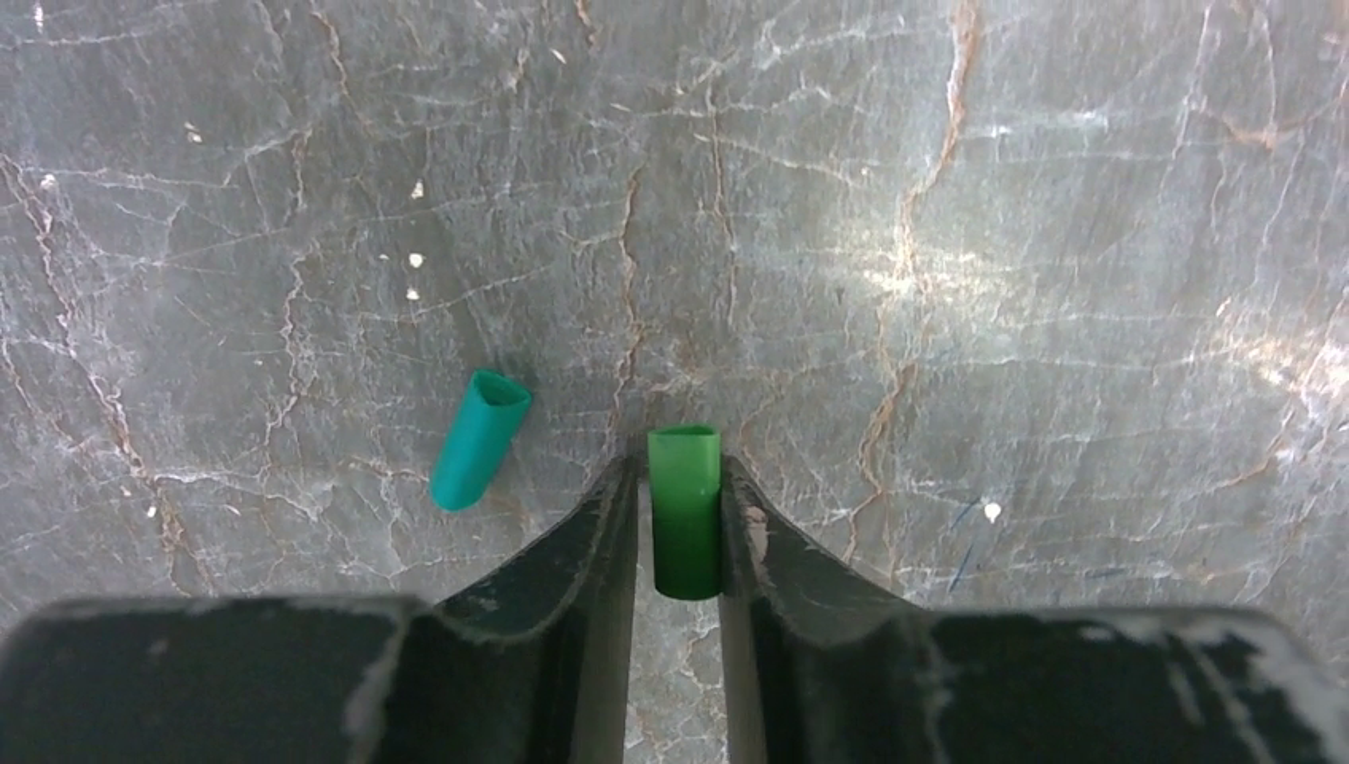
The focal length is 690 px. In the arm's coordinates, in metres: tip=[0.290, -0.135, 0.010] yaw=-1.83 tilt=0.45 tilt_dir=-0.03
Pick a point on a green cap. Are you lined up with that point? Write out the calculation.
Green cap: pixel (686, 518)
Going straight down, the gripper lands at: (676, 470)
Error right in the image ≈ 0.005 m
Error up in the image ≈ 0.008 m (as if seen from straight overhead; perspective puts the point's pixel below the landing spot)
Image right, in the arm's axes = (cos(yaw), sin(yaw)) = (cos(-1.83), sin(-1.83)) = (-0.256, -0.967)
Image up, in the arm's axes = (-sin(yaw), cos(yaw)) = (0.967, -0.256)
Move = error right × image right + error up × image up = 0.005 × (-0.256, -0.967) + 0.008 × (0.967, -0.256) = (0.006, -0.007) m
Goal = tip + move = (0.290, -0.135) + (0.006, -0.007) = (0.296, -0.142) m
Distance to move = √(0.006² + (-0.007)²) = 0.009 m
Lined up (within 0.02 m)? 0.009 < 0.02, so yes
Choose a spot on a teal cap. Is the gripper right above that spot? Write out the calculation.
Teal cap: pixel (479, 440)
Going straight down, the gripper lands at: (676, 470)
Error right in the image ≈ -0.039 m
Error up in the image ≈ 0.010 m
Image right, in the arm's axes = (cos(yaw), sin(yaw)) = (cos(-1.83), sin(-1.83)) = (-0.256, -0.967)
Image up, in the arm's axes = (-sin(yaw), cos(yaw)) = (0.967, -0.256)
Move = error right × image right + error up × image up = -0.039 × (-0.256, -0.967) + 0.010 × (0.967, -0.256) = (0.020, 0.035) m
Goal = tip + move = (0.290, -0.135) + (0.020, 0.035) = (0.310, -0.100) m
Distance to move = √(0.020² + 0.035²) = 0.040 m
Lined up (within 0.02 m)? 0.040 ≥ 0.02, so no
